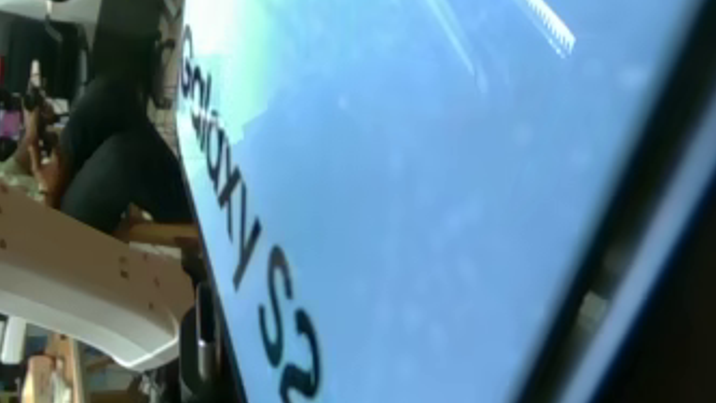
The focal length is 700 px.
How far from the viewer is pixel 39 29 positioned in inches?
124.98

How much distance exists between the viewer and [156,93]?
3.337 meters

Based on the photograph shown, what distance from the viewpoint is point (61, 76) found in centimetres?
312.1

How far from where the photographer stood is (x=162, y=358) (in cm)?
41.6

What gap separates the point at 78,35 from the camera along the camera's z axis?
3216 mm

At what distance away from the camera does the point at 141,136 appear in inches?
67.82

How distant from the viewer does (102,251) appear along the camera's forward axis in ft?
1.232
